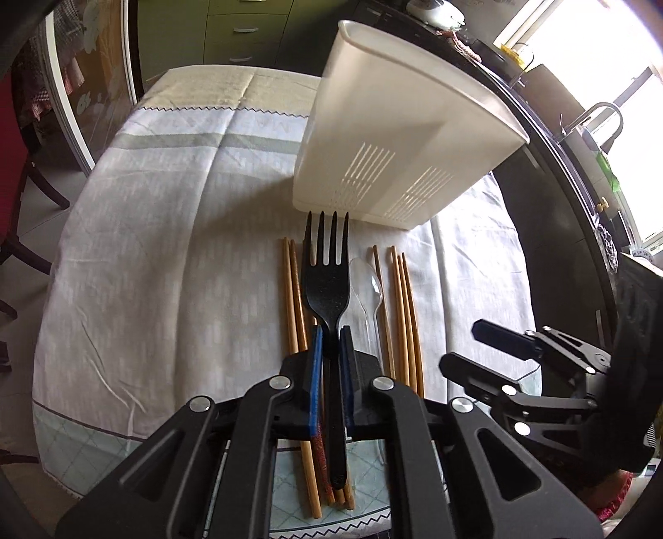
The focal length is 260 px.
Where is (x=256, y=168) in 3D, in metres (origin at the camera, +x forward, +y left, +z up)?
(0.227, 0.071, 0.101)

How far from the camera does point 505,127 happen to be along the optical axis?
112mm

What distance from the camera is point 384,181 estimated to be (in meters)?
0.180

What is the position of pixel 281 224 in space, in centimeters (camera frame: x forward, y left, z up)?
(21.5, 4.1, 4.1)

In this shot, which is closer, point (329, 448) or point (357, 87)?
point (329, 448)

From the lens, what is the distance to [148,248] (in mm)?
171

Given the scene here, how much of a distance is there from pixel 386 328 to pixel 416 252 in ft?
0.292

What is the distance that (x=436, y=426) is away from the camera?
0.204 ft

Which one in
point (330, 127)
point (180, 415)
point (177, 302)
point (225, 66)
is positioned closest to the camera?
point (180, 415)

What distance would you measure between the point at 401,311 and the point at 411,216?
3.51 inches

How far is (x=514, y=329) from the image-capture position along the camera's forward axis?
0.271 meters

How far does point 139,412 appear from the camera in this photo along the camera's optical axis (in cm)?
12.7

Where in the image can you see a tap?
(622,123)

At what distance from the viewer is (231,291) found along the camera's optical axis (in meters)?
0.184

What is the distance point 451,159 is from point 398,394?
0.153 m

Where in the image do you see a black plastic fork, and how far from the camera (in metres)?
(327, 277), 0.127 metres

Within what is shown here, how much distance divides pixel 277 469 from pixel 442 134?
25.8 centimetres

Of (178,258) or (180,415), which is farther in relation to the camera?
(178,258)

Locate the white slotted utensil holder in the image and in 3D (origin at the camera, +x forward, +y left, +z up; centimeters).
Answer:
(389, 137), at (13.7, -3.7, 8.2)

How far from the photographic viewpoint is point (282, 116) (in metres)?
0.264
